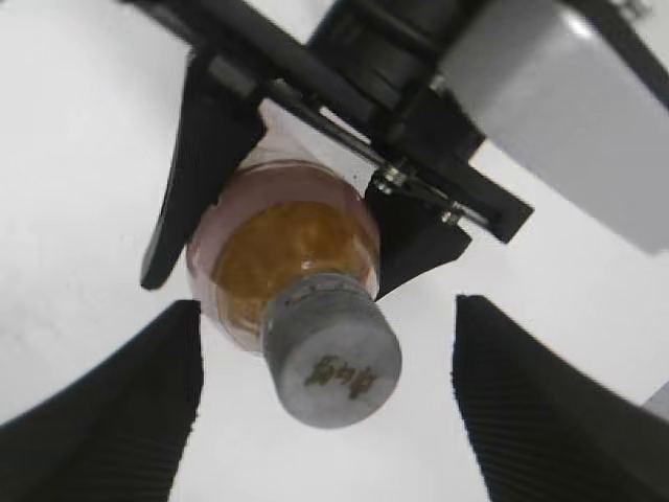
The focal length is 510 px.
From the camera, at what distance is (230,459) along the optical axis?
0.371 m

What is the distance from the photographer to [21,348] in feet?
1.007

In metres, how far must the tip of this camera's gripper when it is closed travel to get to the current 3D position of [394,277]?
0.066

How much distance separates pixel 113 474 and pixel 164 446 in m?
0.022

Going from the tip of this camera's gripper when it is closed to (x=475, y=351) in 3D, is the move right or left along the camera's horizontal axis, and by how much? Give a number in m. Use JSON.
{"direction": "right", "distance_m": 0.029}

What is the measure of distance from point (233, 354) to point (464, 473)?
23.6 cm

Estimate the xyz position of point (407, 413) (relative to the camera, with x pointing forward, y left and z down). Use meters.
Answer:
(0.404, -0.055, 0.143)

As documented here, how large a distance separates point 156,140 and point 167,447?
8.94 inches

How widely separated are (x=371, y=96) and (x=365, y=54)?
0.011 metres

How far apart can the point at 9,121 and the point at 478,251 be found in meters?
0.303

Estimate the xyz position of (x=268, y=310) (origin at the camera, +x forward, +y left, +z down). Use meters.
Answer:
(0.124, 0.017, 0.019)

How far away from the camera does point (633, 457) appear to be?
6.2cm

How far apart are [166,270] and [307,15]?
0.634 feet

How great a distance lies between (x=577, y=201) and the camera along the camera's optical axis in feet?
0.318

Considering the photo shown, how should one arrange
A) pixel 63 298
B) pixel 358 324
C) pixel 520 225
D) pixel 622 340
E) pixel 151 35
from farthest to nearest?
pixel 622 340 → pixel 63 298 → pixel 151 35 → pixel 520 225 → pixel 358 324

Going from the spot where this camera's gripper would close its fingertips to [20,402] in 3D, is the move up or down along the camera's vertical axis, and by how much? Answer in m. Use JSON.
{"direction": "down", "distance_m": 0.079}

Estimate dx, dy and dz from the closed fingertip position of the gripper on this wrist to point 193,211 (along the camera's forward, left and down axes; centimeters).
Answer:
(3.0, 4.1, -3.1)

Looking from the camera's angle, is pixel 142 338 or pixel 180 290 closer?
pixel 142 338

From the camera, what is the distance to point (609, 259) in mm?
415

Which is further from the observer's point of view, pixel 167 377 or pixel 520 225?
pixel 520 225

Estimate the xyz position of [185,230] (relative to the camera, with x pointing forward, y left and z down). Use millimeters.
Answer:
(155, 46, 0)

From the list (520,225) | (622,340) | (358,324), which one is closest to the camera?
(358,324)

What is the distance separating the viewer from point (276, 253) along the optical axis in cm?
13.5

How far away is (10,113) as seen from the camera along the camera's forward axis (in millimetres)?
268

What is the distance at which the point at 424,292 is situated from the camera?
37.5 cm

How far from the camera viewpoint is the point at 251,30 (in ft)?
0.432

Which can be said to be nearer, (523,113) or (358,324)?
(523,113)
